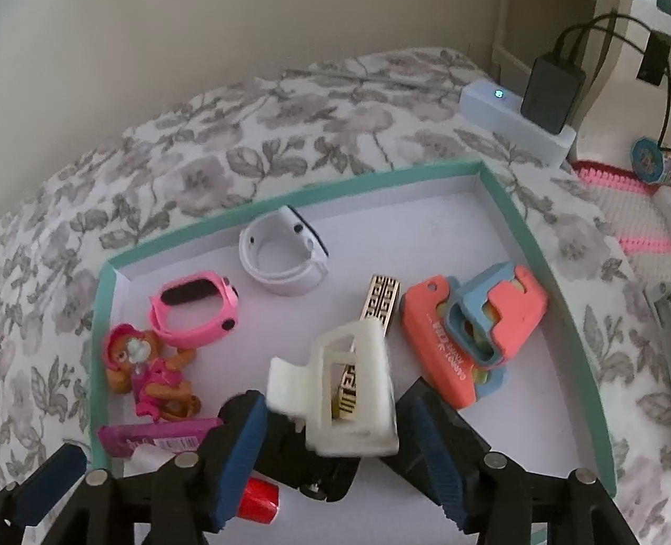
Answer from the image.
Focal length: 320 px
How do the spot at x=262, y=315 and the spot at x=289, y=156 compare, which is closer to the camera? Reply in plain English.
Between the spot at x=262, y=315 and the spot at x=289, y=156, the one that comes first in depth is the spot at x=262, y=315.
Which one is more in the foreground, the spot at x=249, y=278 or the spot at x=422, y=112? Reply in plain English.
Of the spot at x=249, y=278 and the spot at x=422, y=112, nearest the camera position is the spot at x=249, y=278.
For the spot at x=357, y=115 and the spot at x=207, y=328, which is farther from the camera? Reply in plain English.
Between the spot at x=357, y=115 and the spot at x=207, y=328, the object deeper in the scene is the spot at x=357, y=115.
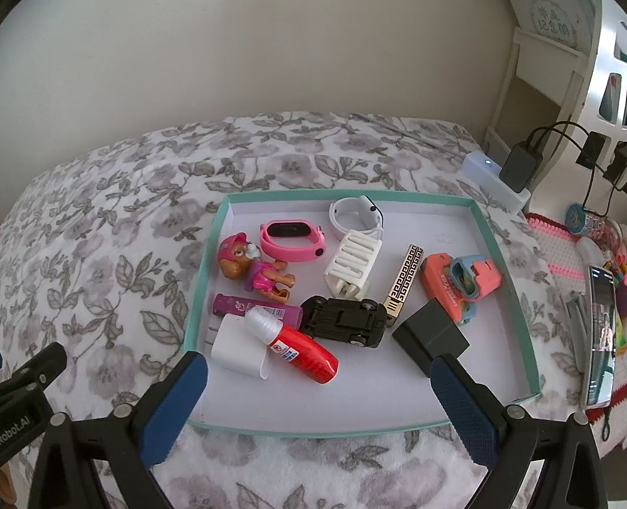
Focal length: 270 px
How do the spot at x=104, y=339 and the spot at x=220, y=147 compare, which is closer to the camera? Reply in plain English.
Between the spot at x=104, y=339 and the spot at x=220, y=147, the one that comes first in depth is the spot at x=104, y=339.
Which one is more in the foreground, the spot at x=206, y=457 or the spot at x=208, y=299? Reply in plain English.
Of the spot at x=206, y=457 and the spot at x=208, y=299, nearest the camera position is the spot at x=206, y=457.
